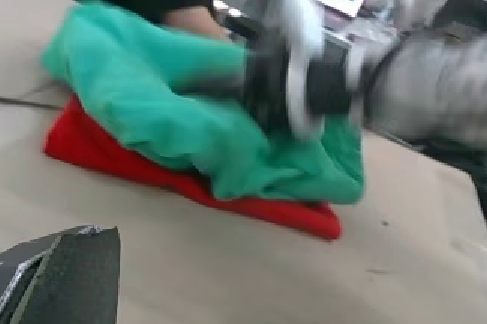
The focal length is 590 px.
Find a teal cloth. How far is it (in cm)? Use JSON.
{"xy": [122, 62], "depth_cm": 40.3}
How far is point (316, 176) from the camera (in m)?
0.396
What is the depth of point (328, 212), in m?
0.414
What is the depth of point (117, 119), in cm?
33.5
